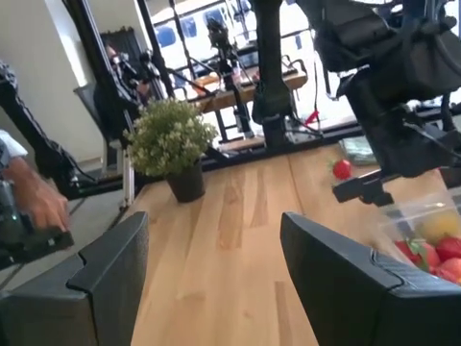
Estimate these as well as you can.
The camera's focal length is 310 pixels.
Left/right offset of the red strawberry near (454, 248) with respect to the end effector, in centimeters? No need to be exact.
26 cm right
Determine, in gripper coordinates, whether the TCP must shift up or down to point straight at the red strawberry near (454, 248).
down
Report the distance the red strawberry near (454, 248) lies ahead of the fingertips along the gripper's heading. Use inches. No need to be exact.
7 in
